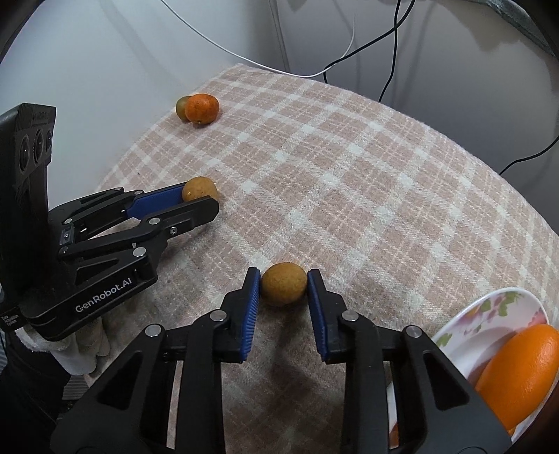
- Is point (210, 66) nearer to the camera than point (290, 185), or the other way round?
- Point (290, 185) is nearer the lens.
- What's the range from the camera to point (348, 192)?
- Its depth is about 14.9 centimetres.
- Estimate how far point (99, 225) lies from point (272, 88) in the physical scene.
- My estimate is 23.0 centimetres.
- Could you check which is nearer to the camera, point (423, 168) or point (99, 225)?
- Point (99, 225) is in front.
